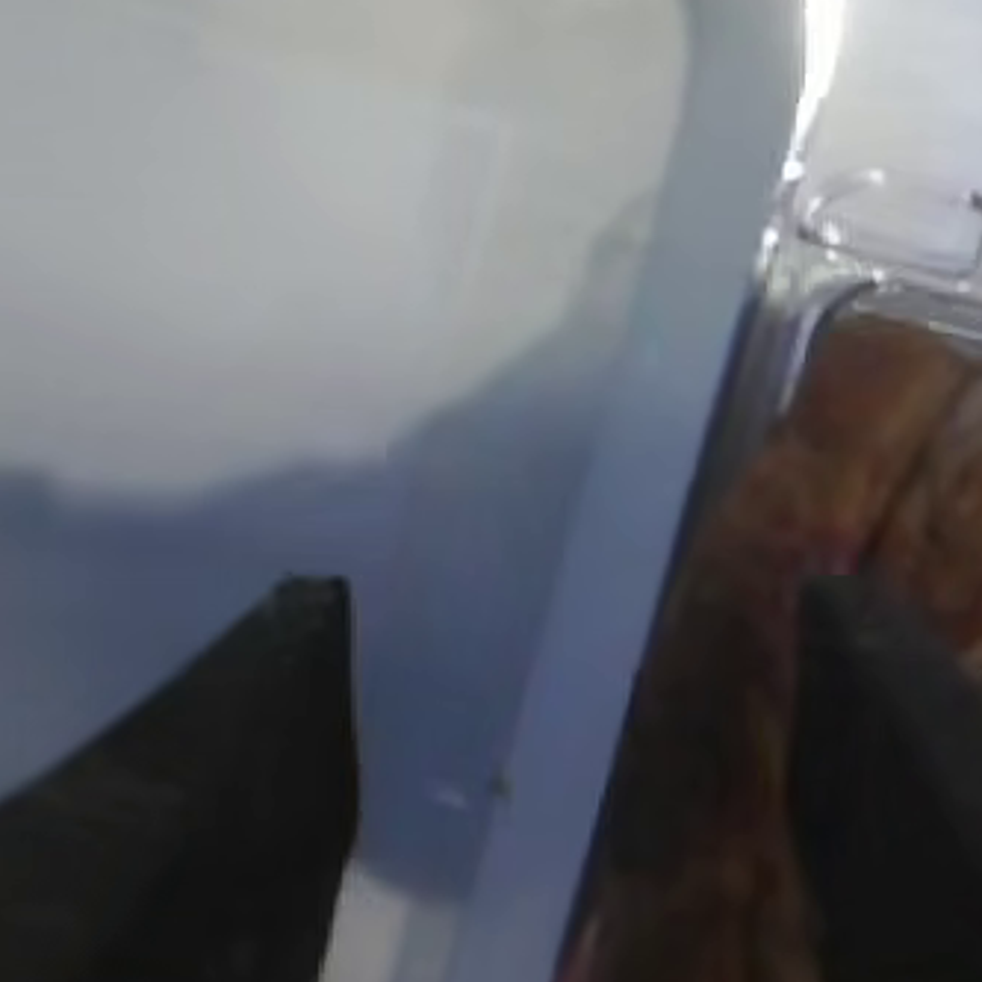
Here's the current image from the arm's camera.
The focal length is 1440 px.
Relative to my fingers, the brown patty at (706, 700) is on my right.
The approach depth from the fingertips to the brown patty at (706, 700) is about 0.019 metres.
